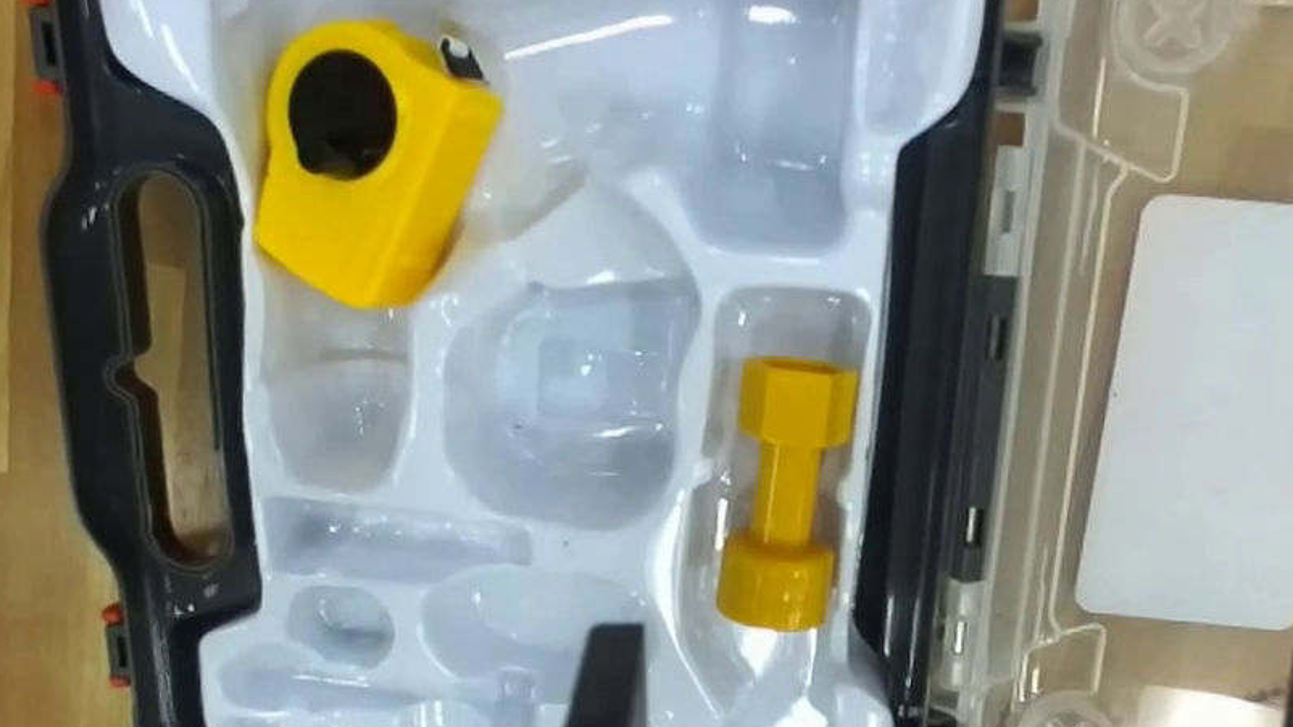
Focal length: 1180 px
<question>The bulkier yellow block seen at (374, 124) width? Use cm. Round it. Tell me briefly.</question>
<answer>Close to 5 cm.</answer>
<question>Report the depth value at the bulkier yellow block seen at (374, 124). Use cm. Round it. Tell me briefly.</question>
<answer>Maybe 28 cm.</answer>
